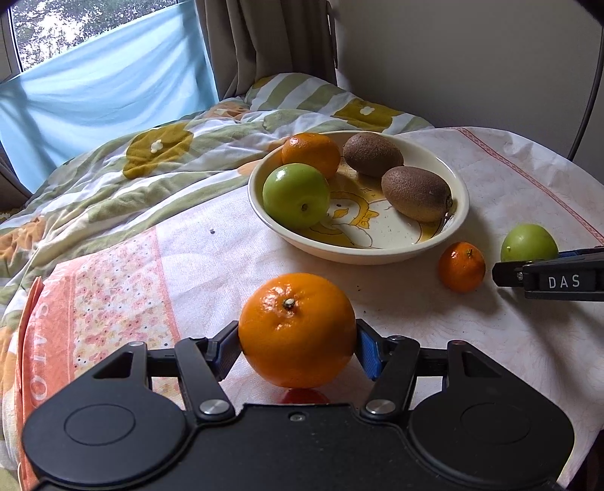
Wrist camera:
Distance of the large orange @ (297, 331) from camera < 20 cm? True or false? True
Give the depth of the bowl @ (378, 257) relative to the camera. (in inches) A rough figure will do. It's 7 in away.
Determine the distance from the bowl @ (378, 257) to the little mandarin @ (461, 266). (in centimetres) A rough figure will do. I get 6 cm.
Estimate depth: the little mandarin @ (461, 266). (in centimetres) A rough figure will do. It's about 17 cm away.
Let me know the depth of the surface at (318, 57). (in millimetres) Estimated at 1161 mm.
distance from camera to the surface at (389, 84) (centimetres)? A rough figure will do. Looks like 100 cm.
